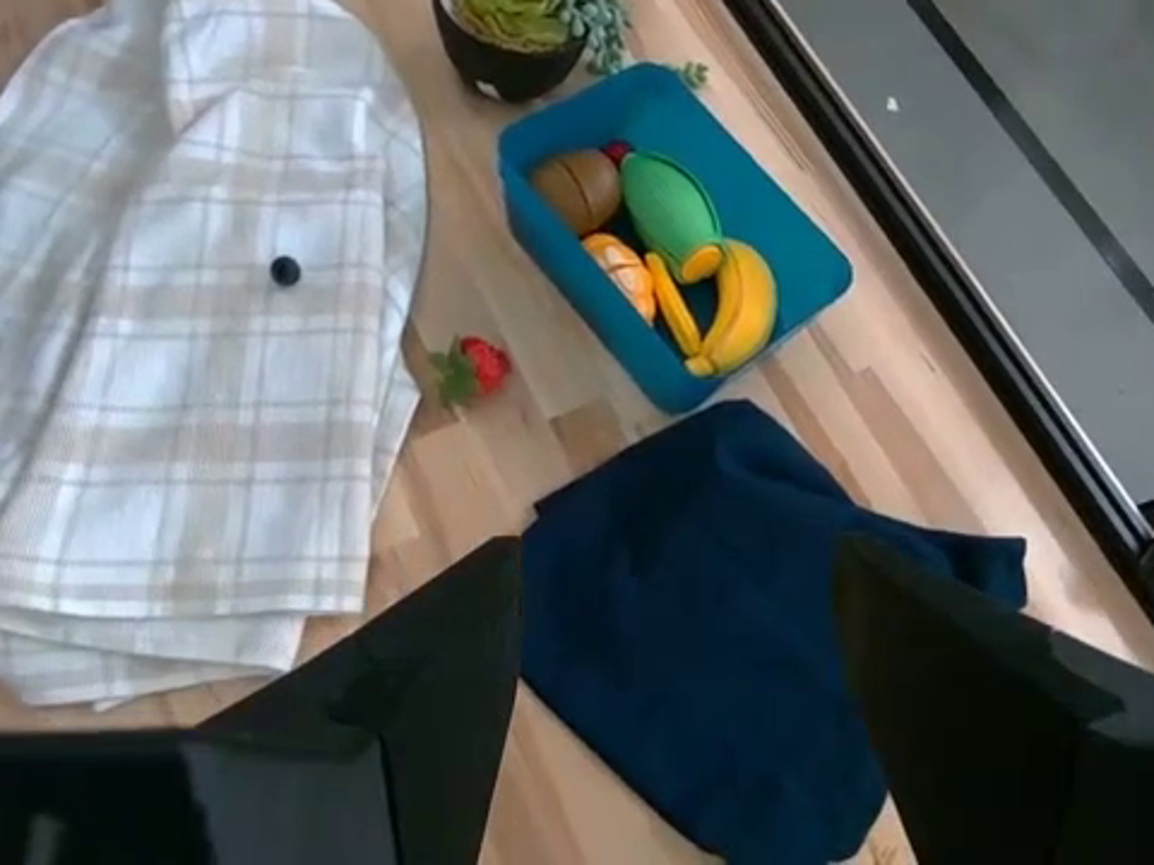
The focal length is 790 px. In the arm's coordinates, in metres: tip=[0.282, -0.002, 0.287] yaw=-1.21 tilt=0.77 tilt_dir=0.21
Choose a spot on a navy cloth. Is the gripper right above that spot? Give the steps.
Navy cloth: pixel (681, 649)
Going straight down, the gripper lands at: (543, 706)
Gap right in the image ≈ 0.069 m
Gap up in the image ≈ 0.029 m
Image right, in the arm's axes = (cos(yaw), sin(yaw)) = (cos(-1.21), sin(-1.21)) = (0.353, -0.936)
Image up, in the arm's axes = (-sin(yaw), cos(yaw)) = (0.936, 0.353)
Move = gap right × image right + gap up × image up = 0.069 × (0.353, -0.936) + 0.029 × (0.936, 0.353) = (0.052, -0.054) m
New position = tip + move = (0.282, -0.002) + (0.052, -0.054) = (0.334, -0.056) m
Distance to move = √(0.052² + (-0.054)²) = 0.075 m
Lined up (within 0.02 m)? 0.075 ≥ 0.02, so no
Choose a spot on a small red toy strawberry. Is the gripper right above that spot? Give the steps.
Small red toy strawberry: pixel (472, 368)
Going straight down, the gripper lands at: (543, 706)
Gap right in the image ≈ -0.047 m
Gap up in the image ≈ 0.166 m
Image right, in the arm's axes = (cos(yaw), sin(yaw)) = (cos(-1.21), sin(-1.21)) = (0.353, -0.936)
Image up, in the arm's axes = (-sin(yaw), cos(yaw)) = (0.936, 0.353)
Move = gap right × image right + gap up × image up = -0.047 × (0.353, -0.936) + 0.166 × (0.936, 0.353) = (0.139, 0.103) m
New position = tip + move = (0.282, -0.002) + (0.139, 0.103) = (0.421, 0.101) m
Distance to move = √(0.139² + 0.103²) = 0.173 m
Lined up (within 0.02 m)? 0.173 ≥ 0.02, so no
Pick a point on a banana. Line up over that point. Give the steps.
Banana: pixel (739, 332)
Going straight down, the gripper lands at: (543, 706)
Gap right in the image ≈ 0.101 m
Gap up in the image ≈ 0.203 m
Image right, in the arm's axes = (cos(yaw), sin(yaw)) = (cos(-1.21), sin(-1.21)) = (0.353, -0.936)
Image up, in the arm's axes = (-sin(yaw), cos(yaw)) = (0.936, 0.353)
Move = gap right × image right + gap up × image up = 0.101 × (0.353, -0.936) + 0.203 × (0.936, 0.353) = (0.226, -0.023) m
New position = tip + move = (0.282, -0.002) + (0.226, -0.023) = (0.508, -0.025) m
Distance to move = √(0.226² + (-0.023)²) = 0.227 m
Lined up to begin with (within 0.02 m)? 0.227 ≥ 0.02, so no
